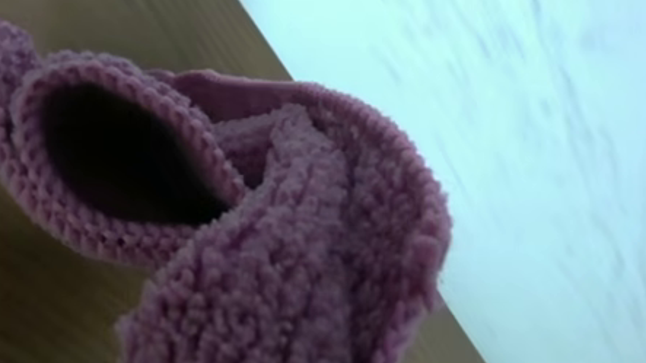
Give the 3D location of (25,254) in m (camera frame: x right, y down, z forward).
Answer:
(-0.115, 0.028, 0.175)

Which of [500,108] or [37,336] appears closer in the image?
[37,336]

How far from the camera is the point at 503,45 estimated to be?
31.0 centimetres

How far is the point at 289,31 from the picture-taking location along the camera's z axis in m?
0.319

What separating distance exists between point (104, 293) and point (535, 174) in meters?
0.313

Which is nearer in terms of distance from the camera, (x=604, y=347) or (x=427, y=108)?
(x=427, y=108)

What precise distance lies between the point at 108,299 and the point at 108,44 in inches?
4.50

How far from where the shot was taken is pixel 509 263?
43.8 centimetres

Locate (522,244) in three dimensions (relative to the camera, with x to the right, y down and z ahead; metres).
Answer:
(0.172, 0.054, 0.420)

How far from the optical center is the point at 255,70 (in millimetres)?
285

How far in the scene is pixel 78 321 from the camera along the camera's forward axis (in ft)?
0.616

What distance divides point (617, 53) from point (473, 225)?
6.78 inches

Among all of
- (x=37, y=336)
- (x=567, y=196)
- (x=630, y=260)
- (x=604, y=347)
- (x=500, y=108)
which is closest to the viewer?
(x=37, y=336)

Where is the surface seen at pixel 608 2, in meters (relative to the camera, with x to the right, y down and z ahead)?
(0.164, -0.103, 0.281)

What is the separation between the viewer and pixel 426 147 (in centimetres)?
37.2

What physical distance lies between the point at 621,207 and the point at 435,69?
0.186 meters

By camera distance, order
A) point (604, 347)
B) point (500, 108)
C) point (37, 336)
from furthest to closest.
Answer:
point (604, 347) → point (500, 108) → point (37, 336)

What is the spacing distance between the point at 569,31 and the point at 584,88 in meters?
0.043

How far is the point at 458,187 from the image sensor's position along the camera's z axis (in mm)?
392

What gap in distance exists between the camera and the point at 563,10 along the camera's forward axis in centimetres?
28.8

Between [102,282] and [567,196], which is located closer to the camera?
[102,282]

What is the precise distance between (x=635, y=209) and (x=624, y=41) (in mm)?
143

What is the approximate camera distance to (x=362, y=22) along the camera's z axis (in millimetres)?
313
